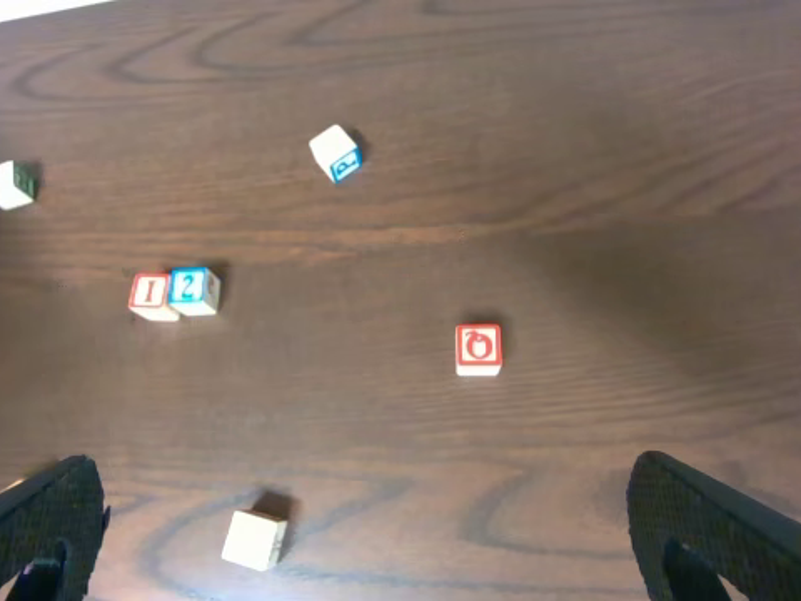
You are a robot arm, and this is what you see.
Query: In this gripper camera view, is the block at column 256, row 531 narrow enough to fit between fingers that open to 70 millimetres?
Result: Yes
Query: Toward the pale cube at column 337, row 156, does the block at column 256, row 531 need to move up or down in the image?
Result: Up
Query: If the fingers spread to 80 millimetres, is the pale cube at column 337, row 156 narrow enough for them?
Result: Yes
Query: which direction does the block at column 256, row 531 have to move sideways to be centered in the pic?
Result: Right
